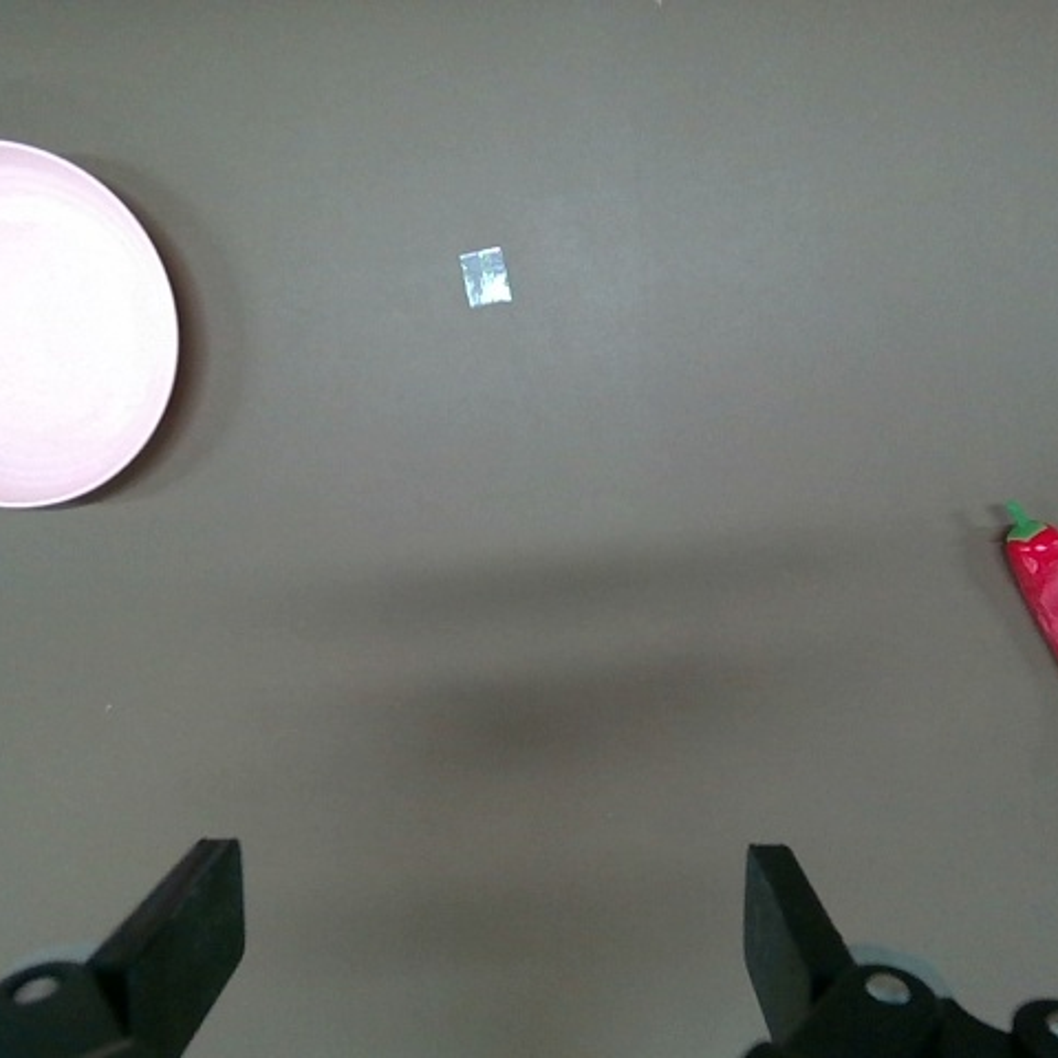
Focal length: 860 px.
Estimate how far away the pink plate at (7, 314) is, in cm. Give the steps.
True span ≈ 19.9 cm
Edges: (8, 142), (8, 505)
Span in pixels = 505 - 142 = 363 px
Depth = focal length × true span / span in pixels = 860 × 19.9 / 363 = 47.1 cm
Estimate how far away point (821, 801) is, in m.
0.532
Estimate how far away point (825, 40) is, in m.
0.461
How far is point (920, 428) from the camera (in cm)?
49.4
